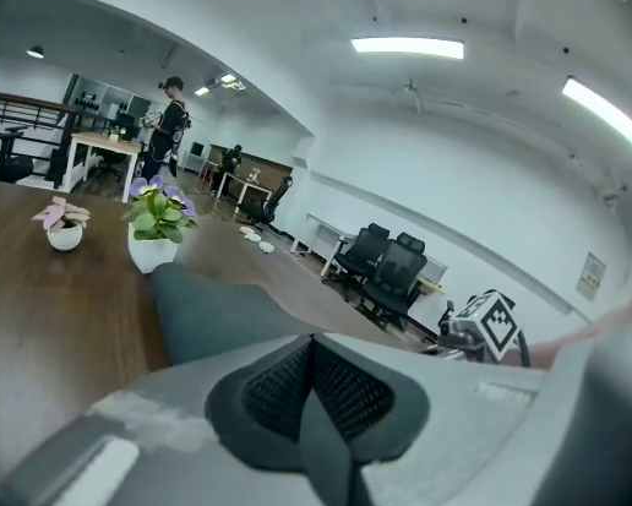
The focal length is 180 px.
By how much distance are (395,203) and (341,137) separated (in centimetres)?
150.5

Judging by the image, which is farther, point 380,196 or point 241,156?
point 241,156

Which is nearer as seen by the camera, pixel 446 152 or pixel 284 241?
pixel 446 152

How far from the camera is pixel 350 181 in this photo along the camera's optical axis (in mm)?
2768

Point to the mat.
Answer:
(216, 315)

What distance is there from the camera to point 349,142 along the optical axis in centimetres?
275.9

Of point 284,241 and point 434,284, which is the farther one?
point 284,241

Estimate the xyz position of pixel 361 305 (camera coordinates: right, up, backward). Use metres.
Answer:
(0.553, -0.637, -2.173)

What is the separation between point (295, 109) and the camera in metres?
2.41

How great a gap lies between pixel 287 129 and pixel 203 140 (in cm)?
283.6

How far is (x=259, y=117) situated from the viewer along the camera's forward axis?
3879mm

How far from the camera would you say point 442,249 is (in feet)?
7.04

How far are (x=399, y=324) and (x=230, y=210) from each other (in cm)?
358.4

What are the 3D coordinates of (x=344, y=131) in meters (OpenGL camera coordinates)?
(0.526, 2.092, -2.798)

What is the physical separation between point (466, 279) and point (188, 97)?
7.02 metres

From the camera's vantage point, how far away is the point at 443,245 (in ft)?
7.01

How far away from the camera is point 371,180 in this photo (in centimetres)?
259.3

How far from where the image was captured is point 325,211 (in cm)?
311.7
